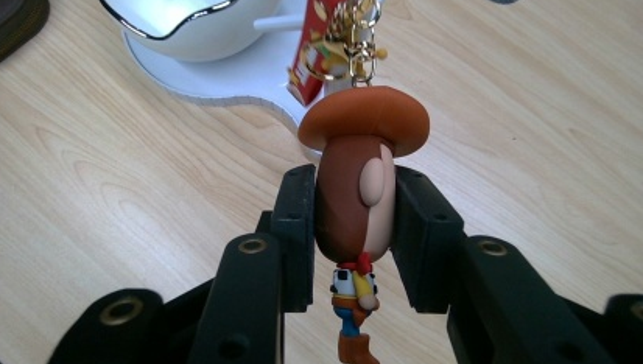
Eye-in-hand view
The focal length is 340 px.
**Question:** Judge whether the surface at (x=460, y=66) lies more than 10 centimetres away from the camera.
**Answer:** Yes

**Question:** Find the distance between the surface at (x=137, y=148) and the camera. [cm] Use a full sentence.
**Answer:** The z-distance from the camera to the surface at (x=137, y=148) is 27.8 centimetres.

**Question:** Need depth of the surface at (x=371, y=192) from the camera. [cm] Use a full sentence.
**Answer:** The distance from the camera to the surface at (x=371, y=192) is 9.0 centimetres.

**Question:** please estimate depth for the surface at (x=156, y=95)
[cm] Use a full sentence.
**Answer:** The surface at (x=156, y=95) sits 28.7 centimetres from the camera.

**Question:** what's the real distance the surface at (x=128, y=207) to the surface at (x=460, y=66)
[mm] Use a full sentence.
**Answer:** In the real scene, the surface at (x=128, y=207) and the surface at (x=460, y=66) are separated by 306 millimetres, point to point.

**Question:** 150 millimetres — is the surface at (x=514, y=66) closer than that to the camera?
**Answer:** No

